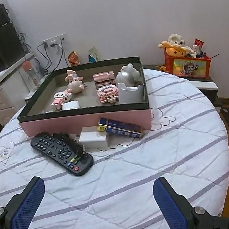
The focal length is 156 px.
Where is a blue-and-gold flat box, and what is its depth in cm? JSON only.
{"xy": [120, 128], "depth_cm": 26.9}
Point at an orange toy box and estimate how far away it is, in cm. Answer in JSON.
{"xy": [188, 64], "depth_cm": 85.1}
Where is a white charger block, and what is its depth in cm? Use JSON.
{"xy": [93, 138], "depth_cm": 27.6}
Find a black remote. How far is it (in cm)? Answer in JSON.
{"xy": [63, 153], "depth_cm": 27.6}
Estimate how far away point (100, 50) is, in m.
1.14
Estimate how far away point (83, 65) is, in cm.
44.2
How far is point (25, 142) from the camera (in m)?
0.34
